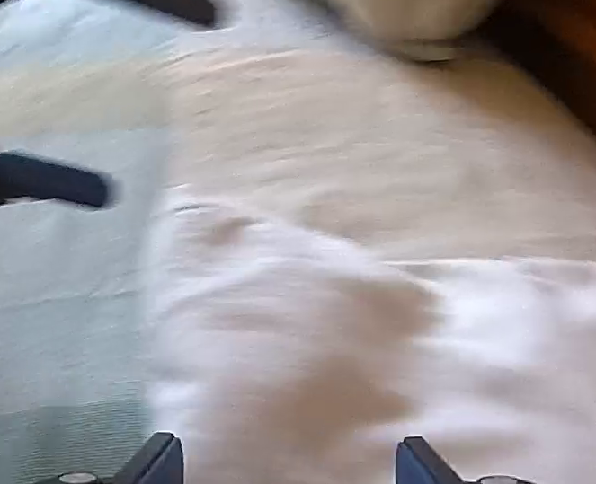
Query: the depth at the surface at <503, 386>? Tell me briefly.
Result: Looks like 203 mm.
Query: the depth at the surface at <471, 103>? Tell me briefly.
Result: Looks like 478 mm.
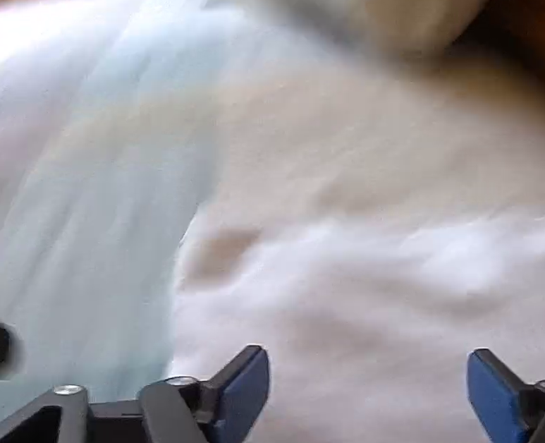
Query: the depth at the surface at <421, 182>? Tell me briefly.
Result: Looks like 311 mm.
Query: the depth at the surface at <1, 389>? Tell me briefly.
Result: Looks like 213 mm.
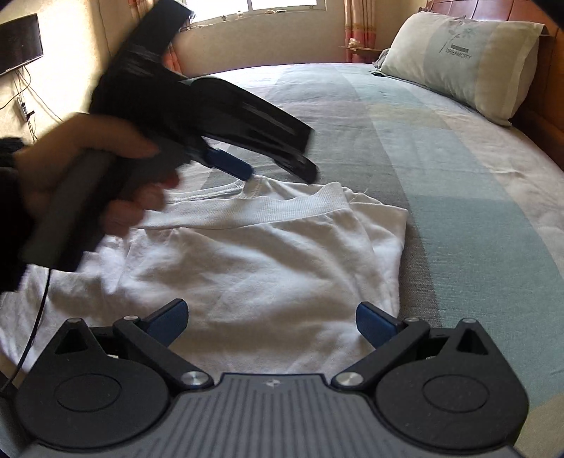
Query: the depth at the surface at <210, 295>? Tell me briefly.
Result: Looks like 180 mm.
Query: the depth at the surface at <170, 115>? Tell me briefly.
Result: Looks like 125 mm.
